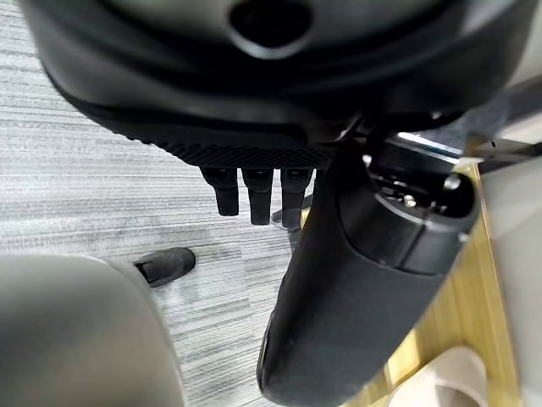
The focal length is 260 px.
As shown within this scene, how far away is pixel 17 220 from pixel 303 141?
60.6 cm

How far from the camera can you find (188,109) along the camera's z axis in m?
0.05

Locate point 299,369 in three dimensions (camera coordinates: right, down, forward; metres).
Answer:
(0.004, 0.046, 0.076)

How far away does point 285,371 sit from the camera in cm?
7.8

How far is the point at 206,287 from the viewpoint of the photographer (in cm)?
57.0

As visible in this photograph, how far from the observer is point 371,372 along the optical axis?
0.07m

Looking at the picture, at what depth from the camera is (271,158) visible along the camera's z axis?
0.08 metres

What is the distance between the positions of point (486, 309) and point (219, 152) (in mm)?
599

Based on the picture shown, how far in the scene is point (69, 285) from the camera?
3.98 inches

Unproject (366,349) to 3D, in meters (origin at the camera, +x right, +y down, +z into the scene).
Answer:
(0.021, 0.035, 0.066)

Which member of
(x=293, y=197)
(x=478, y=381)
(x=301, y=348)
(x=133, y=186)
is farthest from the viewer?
(x=133, y=186)

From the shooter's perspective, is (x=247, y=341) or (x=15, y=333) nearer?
(x=15, y=333)

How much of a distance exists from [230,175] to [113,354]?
0.09 meters

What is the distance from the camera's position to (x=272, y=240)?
650mm

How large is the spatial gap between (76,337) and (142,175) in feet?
1.67

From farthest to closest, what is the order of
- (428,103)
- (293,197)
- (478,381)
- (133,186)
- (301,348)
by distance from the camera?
(133,186) > (478,381) > (293,197) > (301,348) > (428,103)

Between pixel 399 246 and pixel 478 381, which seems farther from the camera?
pixel 478 381

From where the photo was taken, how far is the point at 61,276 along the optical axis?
102mm

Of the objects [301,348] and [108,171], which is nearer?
[301,348]

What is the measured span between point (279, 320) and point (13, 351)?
0.257 feet

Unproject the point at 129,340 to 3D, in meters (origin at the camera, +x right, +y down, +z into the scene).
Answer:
(-0.063, 0.051, 0.104)

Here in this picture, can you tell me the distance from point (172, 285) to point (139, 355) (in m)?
0.48

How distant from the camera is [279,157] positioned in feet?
0.26
